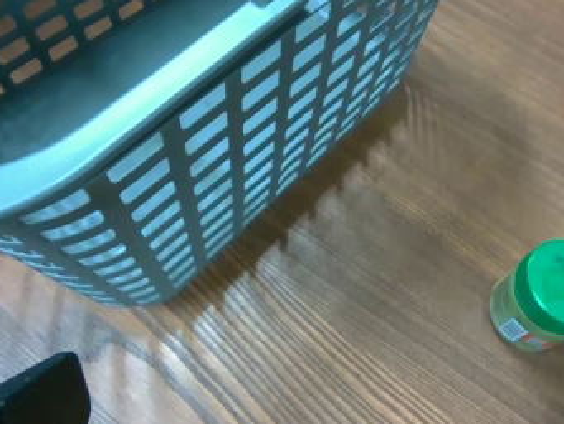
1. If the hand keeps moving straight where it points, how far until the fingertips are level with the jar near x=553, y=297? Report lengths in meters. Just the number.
0.233
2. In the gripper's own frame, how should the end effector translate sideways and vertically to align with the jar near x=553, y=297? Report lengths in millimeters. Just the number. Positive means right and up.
+136, -159
